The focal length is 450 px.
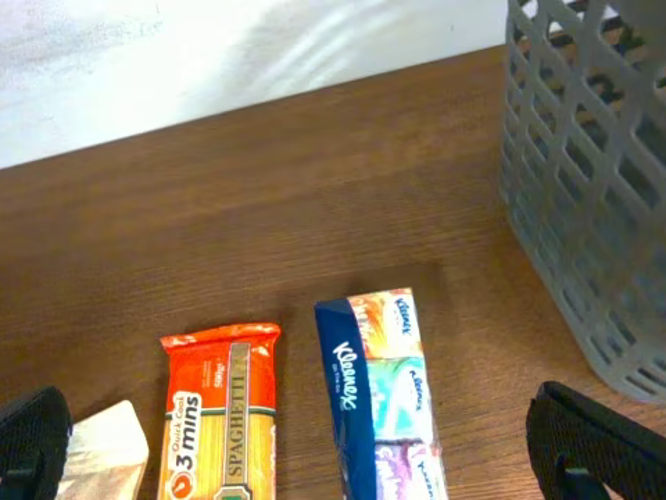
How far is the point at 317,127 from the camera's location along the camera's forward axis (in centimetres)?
50.5

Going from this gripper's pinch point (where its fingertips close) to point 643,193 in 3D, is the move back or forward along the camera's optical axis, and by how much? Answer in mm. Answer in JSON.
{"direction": "forward", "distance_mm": 105}

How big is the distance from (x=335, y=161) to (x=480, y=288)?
0.198 metres

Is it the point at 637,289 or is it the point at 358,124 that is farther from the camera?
the point at 358,124

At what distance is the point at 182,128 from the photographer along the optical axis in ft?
1.773

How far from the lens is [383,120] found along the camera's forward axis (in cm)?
49.4

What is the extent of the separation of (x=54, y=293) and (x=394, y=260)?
1.133ft

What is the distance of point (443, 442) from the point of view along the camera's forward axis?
32.7 cm

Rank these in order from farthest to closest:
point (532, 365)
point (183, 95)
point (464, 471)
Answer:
1. point (183, 95)
2. point (532, 365)
3. point (464, 471)

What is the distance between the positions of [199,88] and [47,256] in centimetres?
25.0

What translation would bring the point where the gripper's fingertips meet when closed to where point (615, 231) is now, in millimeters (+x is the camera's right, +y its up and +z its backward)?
(147, 43, -137)

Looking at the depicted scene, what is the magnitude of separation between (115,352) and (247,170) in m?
0.227

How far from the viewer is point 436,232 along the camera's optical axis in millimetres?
416

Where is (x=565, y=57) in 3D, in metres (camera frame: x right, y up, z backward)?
(0.113, 0.093, -0.223)

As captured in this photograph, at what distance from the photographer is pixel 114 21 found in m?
0.431

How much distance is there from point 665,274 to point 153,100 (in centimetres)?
50.6

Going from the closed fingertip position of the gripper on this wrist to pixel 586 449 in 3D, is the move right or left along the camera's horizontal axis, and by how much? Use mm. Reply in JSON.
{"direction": "right", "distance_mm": 50}

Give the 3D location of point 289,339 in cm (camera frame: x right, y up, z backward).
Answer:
(-3.8, -7.7, -38.6)

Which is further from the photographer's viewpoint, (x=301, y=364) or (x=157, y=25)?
(x=157, y=25)

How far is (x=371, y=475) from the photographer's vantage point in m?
0.264

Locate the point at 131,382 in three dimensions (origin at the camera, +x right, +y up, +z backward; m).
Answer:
(-0.178, -0.117, -0.387)

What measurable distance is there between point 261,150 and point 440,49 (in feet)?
0.771

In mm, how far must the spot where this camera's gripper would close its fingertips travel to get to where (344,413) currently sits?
205

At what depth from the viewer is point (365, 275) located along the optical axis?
1.330 ft

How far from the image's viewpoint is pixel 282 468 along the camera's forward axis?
0.335 metres

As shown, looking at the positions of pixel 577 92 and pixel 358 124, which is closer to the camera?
pixel 577 92

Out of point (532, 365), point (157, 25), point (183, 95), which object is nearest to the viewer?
point (532, 365)
